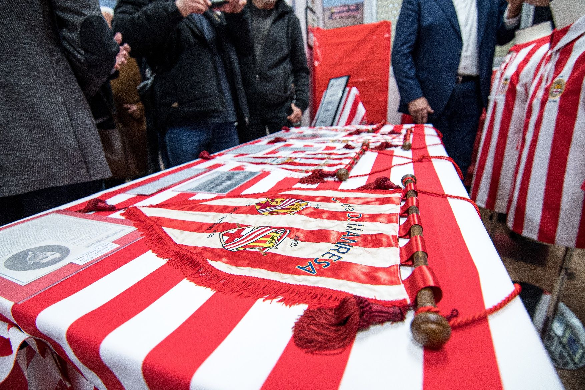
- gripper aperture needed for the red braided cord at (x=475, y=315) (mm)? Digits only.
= 8
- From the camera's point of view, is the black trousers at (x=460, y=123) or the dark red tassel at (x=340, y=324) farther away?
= black trousers
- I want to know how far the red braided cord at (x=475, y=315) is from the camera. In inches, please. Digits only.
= 12.5
